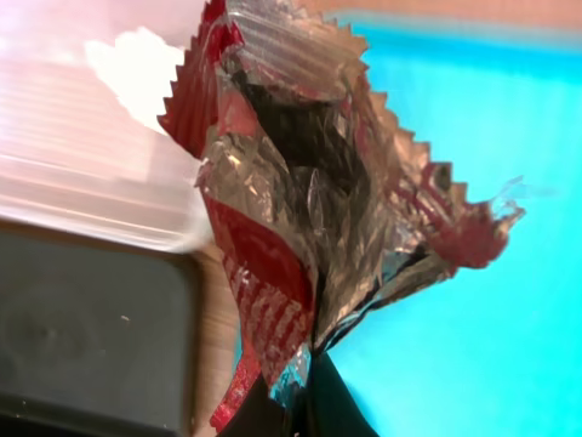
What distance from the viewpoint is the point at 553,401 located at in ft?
0.852

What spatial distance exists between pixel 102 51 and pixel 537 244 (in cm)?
32.2

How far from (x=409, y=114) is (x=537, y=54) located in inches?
3.22

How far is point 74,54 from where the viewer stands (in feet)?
0.930

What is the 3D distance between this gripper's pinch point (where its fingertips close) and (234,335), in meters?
0.212

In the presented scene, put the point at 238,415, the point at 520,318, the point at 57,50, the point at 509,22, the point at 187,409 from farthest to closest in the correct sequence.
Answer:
the point at 187,409 > the point at 57,50 > the point at 520,318 > the point at 509,22 > the point at 238,415

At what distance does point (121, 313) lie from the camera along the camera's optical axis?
309mm

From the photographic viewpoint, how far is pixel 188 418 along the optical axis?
313 mm

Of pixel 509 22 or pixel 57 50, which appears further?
pixel 57 50

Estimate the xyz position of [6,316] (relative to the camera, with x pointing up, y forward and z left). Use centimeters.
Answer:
(-8.1, 32.9, 23.5)

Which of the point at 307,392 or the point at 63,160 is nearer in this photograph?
the point at 307,392

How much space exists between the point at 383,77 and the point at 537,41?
0.092 m

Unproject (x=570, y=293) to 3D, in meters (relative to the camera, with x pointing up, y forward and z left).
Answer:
(-0.048, 0.248, -0.181)

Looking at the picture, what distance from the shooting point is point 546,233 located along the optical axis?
0.804 ft

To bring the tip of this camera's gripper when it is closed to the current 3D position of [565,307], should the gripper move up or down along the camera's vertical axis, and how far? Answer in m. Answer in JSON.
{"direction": "down", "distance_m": 0.024}

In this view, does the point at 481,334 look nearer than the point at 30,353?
Yes

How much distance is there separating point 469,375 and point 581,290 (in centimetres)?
9.1

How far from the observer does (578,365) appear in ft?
0.832

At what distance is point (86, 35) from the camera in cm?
28.0

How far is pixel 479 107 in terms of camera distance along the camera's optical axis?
0.791 feet

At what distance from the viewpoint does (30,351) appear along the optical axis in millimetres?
330

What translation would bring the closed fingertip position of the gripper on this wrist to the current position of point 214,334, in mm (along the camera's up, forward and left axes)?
(-53, 203, 59)

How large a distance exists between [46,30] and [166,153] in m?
0.124

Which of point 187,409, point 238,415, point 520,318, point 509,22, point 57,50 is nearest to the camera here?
point 238,415

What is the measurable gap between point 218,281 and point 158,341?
7.2cm

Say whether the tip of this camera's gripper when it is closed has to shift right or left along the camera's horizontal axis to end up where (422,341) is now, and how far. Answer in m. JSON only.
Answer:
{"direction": "right", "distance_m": 0.090}

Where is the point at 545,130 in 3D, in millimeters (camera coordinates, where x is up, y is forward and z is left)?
(54, 236, -156)
